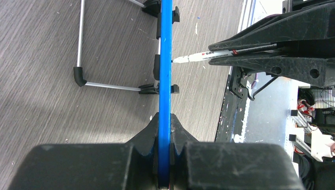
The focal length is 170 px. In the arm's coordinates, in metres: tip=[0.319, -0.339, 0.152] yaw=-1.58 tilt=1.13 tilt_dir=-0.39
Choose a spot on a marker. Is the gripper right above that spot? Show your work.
Marker: pixel (201, 56)
Where the gripper would land: (110, 116)
Offset right in the picture ≈ 0.067 m
Offset up in the picture ≈ 0.074 m
Picture right, in the arm's axes = (cos(yaw), sin(yaw)) = (cos(-1.58), sin(-1.58)) = (-0.009, -1.000)
Picture up, in the arm's axes = (-sin(yaw), cos(yaw)) = (1.000, -0.009)
Move = offset right × picture right + offset up × picture up = 0.067 × (-0.009, -1.000) + 0.074 × (1.000, -0.009) = (0.073, -0.068) m
New position = tip + move = (0.319, -0.339) + (0.073, -0.068) = (0.392, -0.407) m
Distance to move = √(0.073² + (-0.068)²) = 0.100 m
Lined up (within 0.02 m)? 0.100 ≥ 0.02, so no
